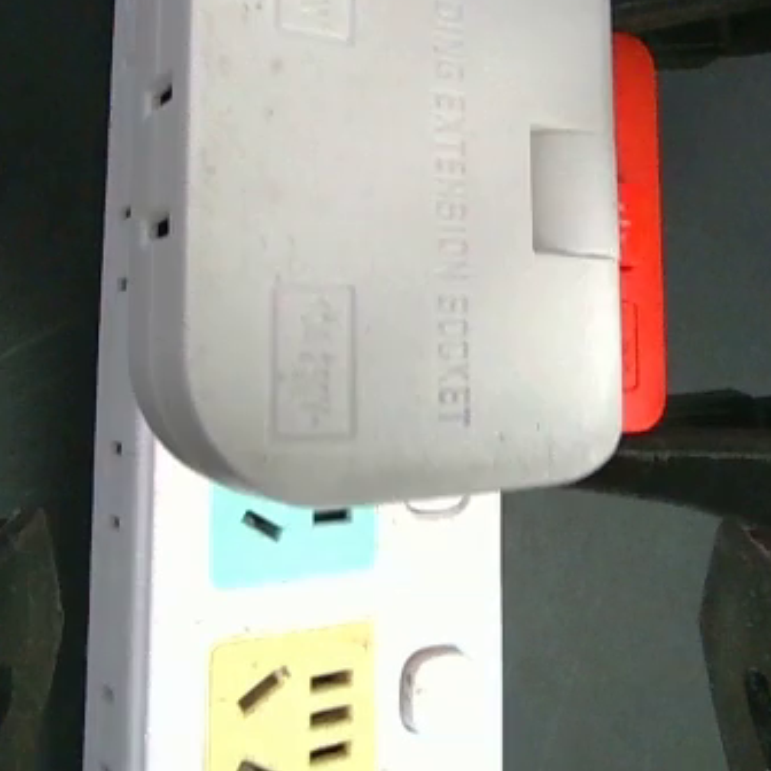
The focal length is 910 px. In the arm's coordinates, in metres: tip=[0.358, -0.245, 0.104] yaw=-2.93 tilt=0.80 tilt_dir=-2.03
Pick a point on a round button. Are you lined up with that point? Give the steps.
Round button: at (437, 682)
Where the gripper would land if lowered straight down: (174, 512)
Gap right in the image: about 0.055 m
Gap up in the image: about -0.035 m
Image right, in the arm's axes = (cos(yaw), sin(yaw)) = (cos(-2.93), sin(-2.93)) = (-0.978, -0.210)
Image up, in the arm's axes = (-sin(yaw), cos(yaw)) = (0.210, -0.978)
Move = gap right * image right + gap up * image up = 0.055 * (-0.978, -0.210) + (-0.035) * (0.210, -0.978) = (-0.061, 0.023) m
New position = tip + move = (0.358, -0.245) + (-0.061, 0.023) = (0.297, -0.222) m
Length of the move = sqrt((-0.061)^2 + 0.023^2) = 0.065 m
Lined up (within 0.02 m)? 0.065 >= 0.02, so no
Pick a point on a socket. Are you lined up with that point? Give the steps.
Socket: at (290, 744)
Where the gripper would land if lowered straight down: (174, 512)
Gap right in the image: about 0.024 m
Gap up in the image: about -0.042 m
Image right, in the arm's axes = (cos(yaw), sin(yaw)) = (cos(-2.93), sin(-2.93)) = (-0.978, -0.210)
Image up, in the arm's axes = (-sin(yaw), cos(yaw)) = (0.210, -0.978)
Move = gap right * image right + gap up * image up = 0.024 * (-0.978, -0.210) + (-0.042) * (0.210, -0.978) = (-0.032, 0.036) m
New position = tip + move = (0.358, -0.245) + (-0.032, 0.036) = (0.326, -0.209) m
Length of the move = sqrt((-0.032)^2 + 0.036^2) = 0.048 m
Lined up (within 0.02 m)? 0.048 >= 0.02, so no
